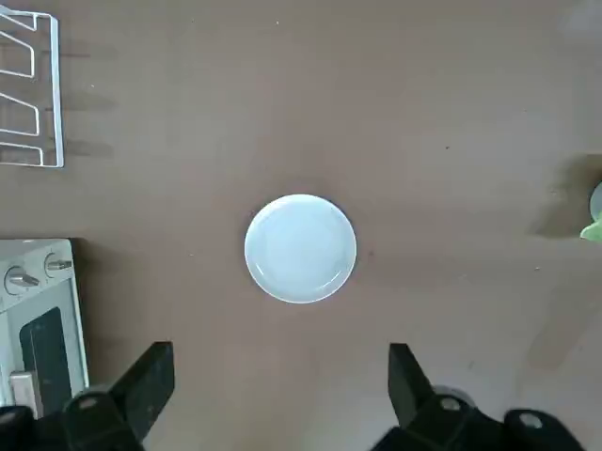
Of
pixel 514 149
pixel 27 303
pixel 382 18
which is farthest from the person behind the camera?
pixel 514 149

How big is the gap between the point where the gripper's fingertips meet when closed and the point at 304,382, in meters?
0.562

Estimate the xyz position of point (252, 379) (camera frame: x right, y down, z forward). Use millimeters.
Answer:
(-92, 272, 666)

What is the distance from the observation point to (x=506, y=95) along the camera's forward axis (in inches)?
23.11

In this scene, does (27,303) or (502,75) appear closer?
(27,303)

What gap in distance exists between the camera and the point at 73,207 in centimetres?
60.8

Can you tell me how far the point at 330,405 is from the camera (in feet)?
2.223

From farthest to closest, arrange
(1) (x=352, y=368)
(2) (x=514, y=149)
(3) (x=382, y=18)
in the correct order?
(1) (x=352, y=368) → (2) (x=514, y=149) → (3) (x=382, y=18)

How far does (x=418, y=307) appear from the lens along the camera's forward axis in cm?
64.7

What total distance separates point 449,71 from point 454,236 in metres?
0.270

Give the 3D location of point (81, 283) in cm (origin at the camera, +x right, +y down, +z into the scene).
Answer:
(-38.5, 9.2, 63.0)

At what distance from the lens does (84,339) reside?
647mm

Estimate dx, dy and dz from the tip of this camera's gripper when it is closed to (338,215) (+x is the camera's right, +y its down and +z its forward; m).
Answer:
(0.066, -0.075, 0.442)

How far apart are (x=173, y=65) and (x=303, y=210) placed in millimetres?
309

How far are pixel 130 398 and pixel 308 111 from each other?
541mm

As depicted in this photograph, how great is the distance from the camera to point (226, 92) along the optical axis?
0.581 meters

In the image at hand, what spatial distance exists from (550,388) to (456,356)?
0.640ft

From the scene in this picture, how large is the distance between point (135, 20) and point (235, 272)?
0.431 meters

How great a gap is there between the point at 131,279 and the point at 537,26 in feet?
2.572

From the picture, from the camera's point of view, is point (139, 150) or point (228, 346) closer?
point (139, 150)

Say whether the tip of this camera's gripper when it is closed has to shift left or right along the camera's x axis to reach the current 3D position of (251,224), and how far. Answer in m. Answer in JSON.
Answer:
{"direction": "left", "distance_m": 0.075}

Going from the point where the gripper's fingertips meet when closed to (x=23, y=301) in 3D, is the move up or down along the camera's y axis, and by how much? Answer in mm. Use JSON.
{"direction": "down", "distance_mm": 44}

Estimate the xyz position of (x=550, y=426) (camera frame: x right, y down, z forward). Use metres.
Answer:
(0.060, 0.047, 0.087)

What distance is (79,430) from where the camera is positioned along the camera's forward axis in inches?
3.32

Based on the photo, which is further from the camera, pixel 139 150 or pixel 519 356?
pixel 519 356

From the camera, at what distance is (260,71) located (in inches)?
22.69

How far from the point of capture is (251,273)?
0.613 metres
